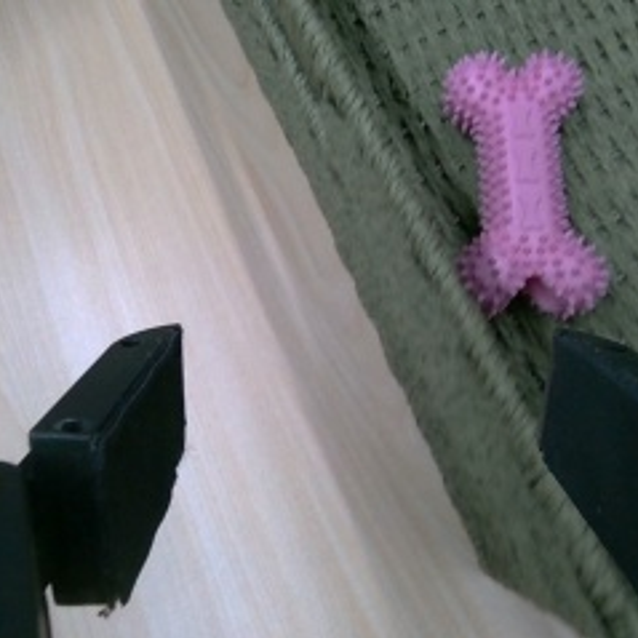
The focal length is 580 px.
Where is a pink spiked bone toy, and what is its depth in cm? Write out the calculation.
Pixel: (508, 105)
Endpoints: (514, 69), (537, 306)
Size in the image = sqrt((537 - 514)^2 + (306 - 69)^2) = 238 px
True size ≈ 10.1 cm
Distance = focal length * true size / size in the image = 580 * 10.1 / 238 = 24.6 cm
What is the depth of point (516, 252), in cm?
22.1
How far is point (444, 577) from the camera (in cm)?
22.3
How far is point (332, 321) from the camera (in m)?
0.257
